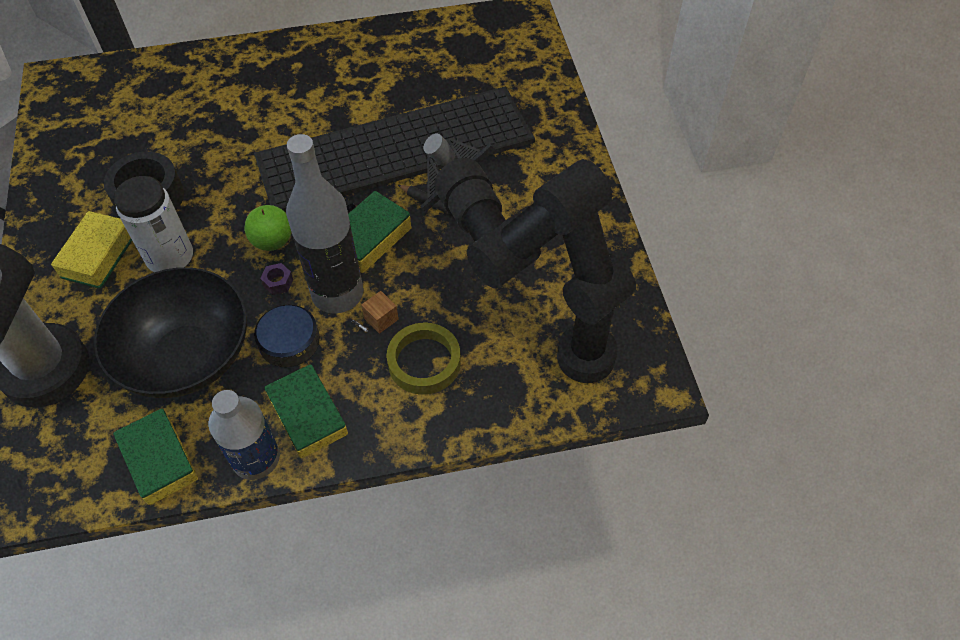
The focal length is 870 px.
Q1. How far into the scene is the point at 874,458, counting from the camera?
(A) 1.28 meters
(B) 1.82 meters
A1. (B) 1.82 meters

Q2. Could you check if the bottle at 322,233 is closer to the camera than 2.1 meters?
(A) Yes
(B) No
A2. (A) Yes

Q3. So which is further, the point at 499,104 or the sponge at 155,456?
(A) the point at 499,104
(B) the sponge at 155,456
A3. (A) the point at 499,104

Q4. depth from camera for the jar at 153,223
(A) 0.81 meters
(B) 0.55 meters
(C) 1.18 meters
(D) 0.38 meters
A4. (C) 1.18 meters

